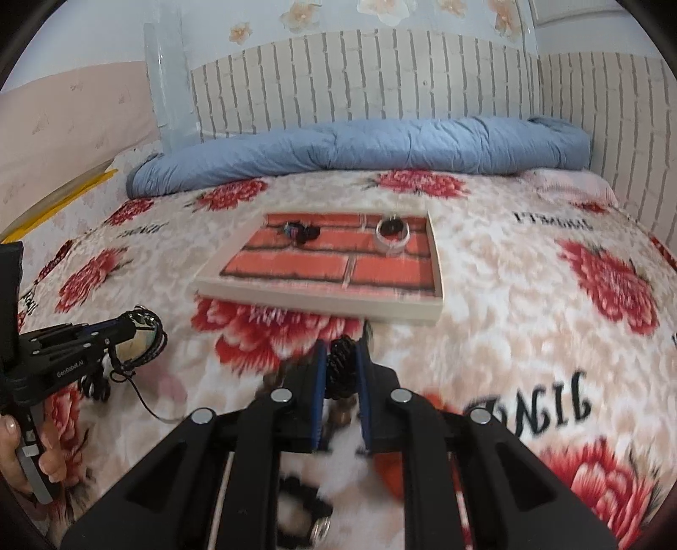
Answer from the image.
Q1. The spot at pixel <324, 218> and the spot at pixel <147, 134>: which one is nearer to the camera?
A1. the spot at pixel <324, 218>

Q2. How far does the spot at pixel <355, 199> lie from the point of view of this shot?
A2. about 58.2 centimetres

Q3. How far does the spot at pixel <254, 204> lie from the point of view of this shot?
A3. about 63.4 centimetres

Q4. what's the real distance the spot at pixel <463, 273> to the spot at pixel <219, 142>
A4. about 109.1 centimetres

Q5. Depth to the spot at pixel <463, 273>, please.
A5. about 33.8 centimetres

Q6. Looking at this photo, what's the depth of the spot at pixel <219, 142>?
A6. about 94.1 centimetres

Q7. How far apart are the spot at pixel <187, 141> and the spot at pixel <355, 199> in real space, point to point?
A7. about 120.7 centimetres

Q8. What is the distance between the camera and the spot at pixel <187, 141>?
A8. about 113.9 centimetres

